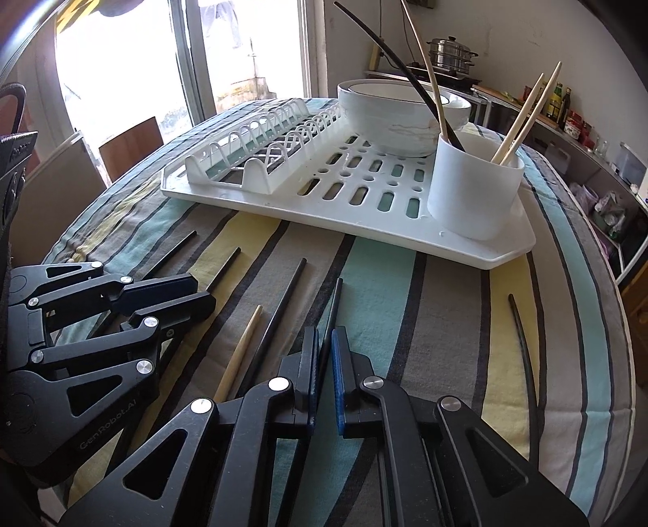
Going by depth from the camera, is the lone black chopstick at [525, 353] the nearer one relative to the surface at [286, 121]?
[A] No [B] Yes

[B] Yes

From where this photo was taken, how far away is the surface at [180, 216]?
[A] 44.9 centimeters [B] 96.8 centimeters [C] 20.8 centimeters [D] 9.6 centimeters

[C] 20.8 centimeters

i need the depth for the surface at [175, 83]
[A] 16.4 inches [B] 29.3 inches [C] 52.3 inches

[B] 29.3 inches

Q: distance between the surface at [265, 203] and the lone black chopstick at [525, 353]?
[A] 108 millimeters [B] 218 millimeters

[B] 218 millimeters

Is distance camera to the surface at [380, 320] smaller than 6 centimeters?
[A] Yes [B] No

[B] No

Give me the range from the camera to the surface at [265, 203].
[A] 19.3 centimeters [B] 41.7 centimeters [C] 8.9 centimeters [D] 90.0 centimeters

[A] 19.3 centimeters

